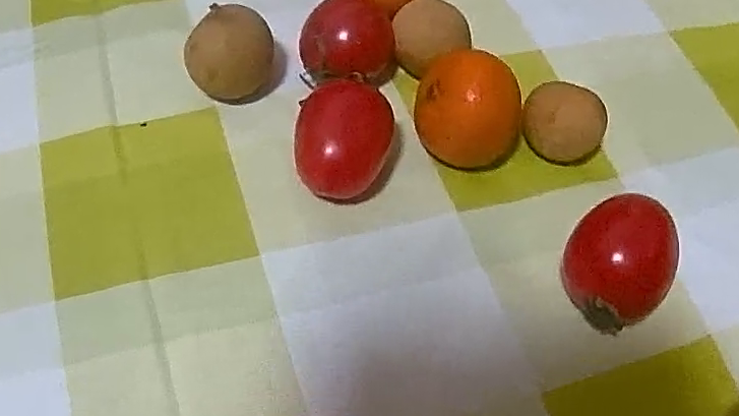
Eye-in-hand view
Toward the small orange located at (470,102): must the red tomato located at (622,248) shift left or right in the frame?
left
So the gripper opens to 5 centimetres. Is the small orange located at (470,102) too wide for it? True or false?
False.
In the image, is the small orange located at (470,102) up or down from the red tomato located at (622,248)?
up
